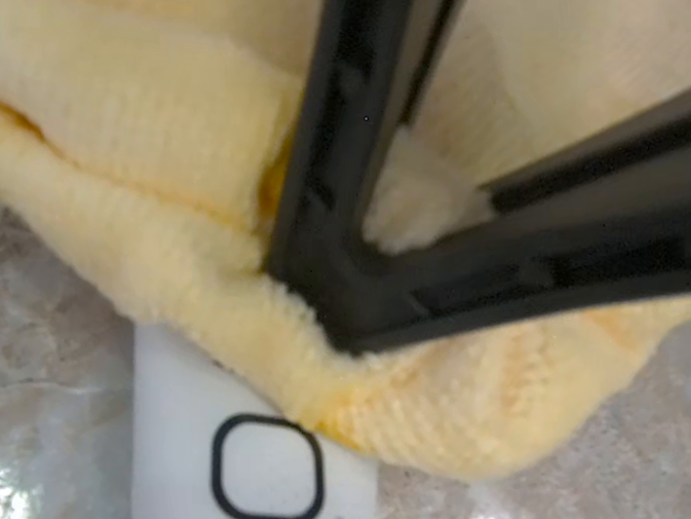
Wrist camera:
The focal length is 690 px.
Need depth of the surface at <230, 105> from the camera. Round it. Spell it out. nine centimetres
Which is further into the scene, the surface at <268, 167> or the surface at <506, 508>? the surface at <506, 508>
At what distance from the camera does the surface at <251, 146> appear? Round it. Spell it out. nine centimetres
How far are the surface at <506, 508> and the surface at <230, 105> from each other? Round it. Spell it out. eight centimetres
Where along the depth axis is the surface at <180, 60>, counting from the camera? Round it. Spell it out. nine centimetres
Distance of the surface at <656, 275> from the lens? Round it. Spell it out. seven centimetres
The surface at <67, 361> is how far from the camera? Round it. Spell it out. ten centimetres
